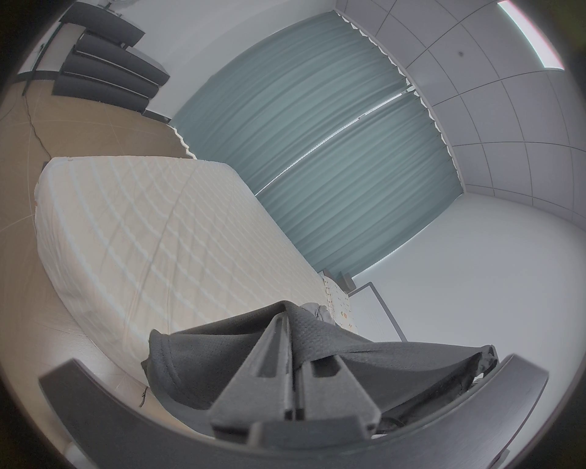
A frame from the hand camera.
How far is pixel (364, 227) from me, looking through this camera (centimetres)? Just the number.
188.6

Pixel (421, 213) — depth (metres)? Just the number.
1.771

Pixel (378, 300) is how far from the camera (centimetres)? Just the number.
147.3

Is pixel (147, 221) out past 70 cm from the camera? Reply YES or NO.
NO

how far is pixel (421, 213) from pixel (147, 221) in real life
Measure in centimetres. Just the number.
262.5

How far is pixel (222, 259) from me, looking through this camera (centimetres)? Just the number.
60.1

